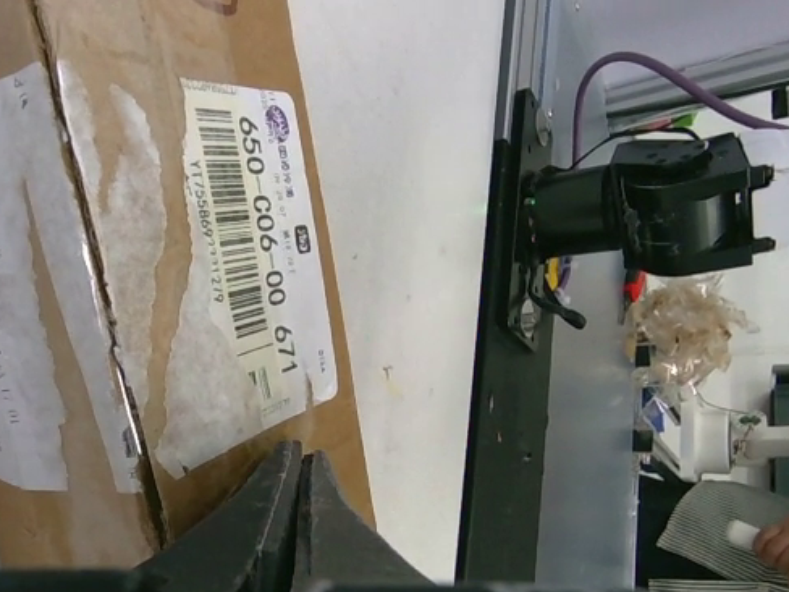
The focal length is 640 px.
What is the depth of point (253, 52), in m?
0.139
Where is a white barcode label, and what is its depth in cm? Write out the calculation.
Pixel: (244, 151)
Edge pixels: (230, 87), (283, 419)
Size in pixels = sqrt((283 - 230)**2 + (419 - 87)**2) = 336 px
Actual size ~ 7.3 cm
Depth = focal length * actual size / size in pixels = 640 * 7.3 / 336 = 13.9 cm
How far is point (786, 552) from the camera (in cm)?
73.8
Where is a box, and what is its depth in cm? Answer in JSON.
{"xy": [96, 156], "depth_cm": 10.7}
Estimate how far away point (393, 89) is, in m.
0.333
